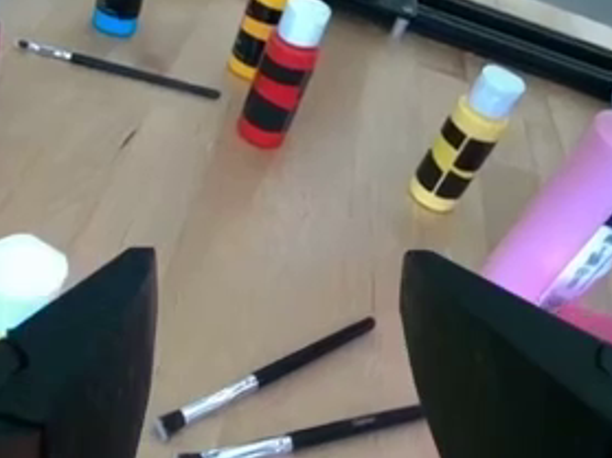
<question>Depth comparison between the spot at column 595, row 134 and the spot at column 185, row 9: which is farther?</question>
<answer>The spot at column 185, row 9.</answer>
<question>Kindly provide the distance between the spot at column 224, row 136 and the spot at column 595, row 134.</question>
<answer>~22.2 cm.</answer>
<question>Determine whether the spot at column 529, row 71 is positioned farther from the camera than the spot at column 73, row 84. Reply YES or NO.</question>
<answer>YES.</answer>
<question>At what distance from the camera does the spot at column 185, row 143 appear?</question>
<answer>~44.5 cm.</answer>
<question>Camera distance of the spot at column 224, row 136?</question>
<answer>~46.4 cm.</answer>
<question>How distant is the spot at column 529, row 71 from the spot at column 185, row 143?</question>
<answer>~38.2 cm.</answer>
